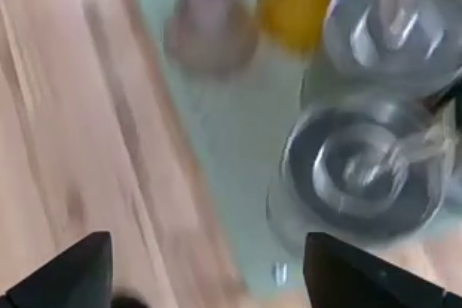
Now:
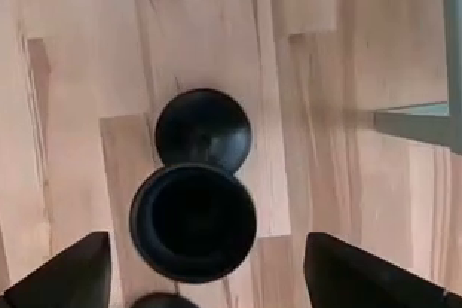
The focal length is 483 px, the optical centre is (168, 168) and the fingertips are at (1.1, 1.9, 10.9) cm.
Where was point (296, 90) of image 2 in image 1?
[182, 278]
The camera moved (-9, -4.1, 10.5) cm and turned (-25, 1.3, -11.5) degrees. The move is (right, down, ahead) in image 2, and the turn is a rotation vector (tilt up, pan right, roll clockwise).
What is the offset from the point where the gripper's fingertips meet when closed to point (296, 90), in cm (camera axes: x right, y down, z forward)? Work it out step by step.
In image 1: (182, 278)
Lens distortion: small
With the camera's turn undone = (182, 278) rotated by (25, -1.3, 11.5) degrees = (170, 65)
Disparity in x = 170 - 296 = -126 px
Pixels from centre = 170 - 168 = 2 px
Depth = (focal length * move right - pixels from centre * move ahead) / disparity = (483 * (-9) - 2 * 10.5) / (-126) = (-4347 - 21) / (-126) = -4368 / (-126) = 34.7 cm
Right of the camera = (x - centre x) * depth / focal length = (296 - 168) * 34.7 / 483 = 9.2 cm
Down from the camera = (y - centre y) * depth / focal length = (90 - 168) * 34.7 / 483 = -5.6 cm
From the fingertips = (right, down, depth) - fingertips = (9.2, -5.6, 34.7) - (1.1, 1.9, 10.9) = (8.1, -7.5, 23.8) cm
Between the fingers? no
